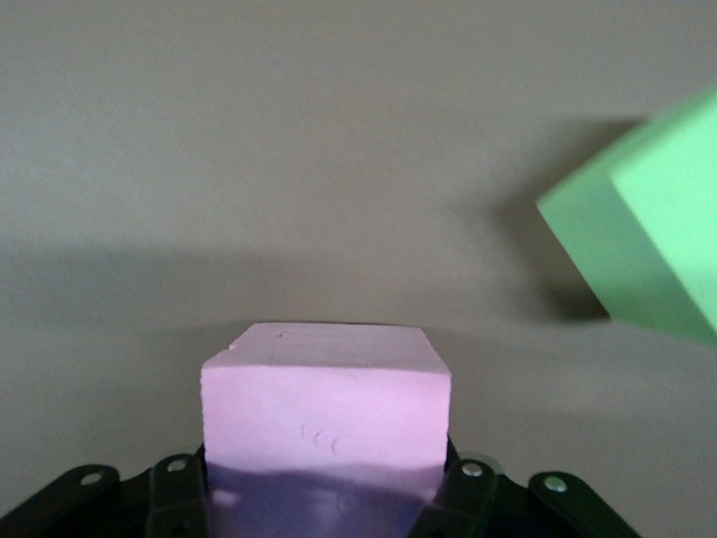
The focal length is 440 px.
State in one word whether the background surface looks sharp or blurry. Blurry
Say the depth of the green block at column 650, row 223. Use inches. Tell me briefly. Depth: 4.6 inches.
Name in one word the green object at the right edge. Block
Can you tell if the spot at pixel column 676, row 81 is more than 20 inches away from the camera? No
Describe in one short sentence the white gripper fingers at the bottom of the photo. The gripper parts at the bottom are black, not white, with visible metal screws.
